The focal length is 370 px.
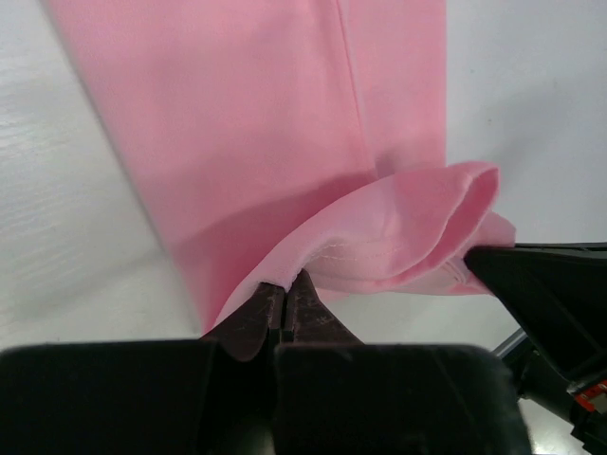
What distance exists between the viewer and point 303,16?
188mm

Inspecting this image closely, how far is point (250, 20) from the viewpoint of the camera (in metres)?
0.175

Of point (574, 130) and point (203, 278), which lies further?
point (574, 130)

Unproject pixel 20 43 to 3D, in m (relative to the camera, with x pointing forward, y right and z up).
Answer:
(0.136, -0.105, 0.070)

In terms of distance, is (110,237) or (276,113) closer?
(110,237)

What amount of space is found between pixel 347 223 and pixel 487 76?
0.654 feet

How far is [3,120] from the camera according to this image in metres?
0.139

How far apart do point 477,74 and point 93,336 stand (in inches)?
11.67

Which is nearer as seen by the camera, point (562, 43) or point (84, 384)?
point (84, 384)

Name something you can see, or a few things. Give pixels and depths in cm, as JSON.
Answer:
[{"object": "pink cloth", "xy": [417, 227], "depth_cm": 18.0}]

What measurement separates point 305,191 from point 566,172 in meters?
0.311

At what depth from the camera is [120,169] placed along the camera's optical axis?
0.538ft

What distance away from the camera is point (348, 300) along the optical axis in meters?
0.260

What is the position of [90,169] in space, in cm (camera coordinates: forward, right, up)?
(15.8, -9.3, 2.7)

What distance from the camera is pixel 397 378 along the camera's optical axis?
0.105 ft

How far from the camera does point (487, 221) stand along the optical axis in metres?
0.219

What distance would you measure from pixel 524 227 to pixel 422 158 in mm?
168

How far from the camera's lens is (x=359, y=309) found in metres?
0.268
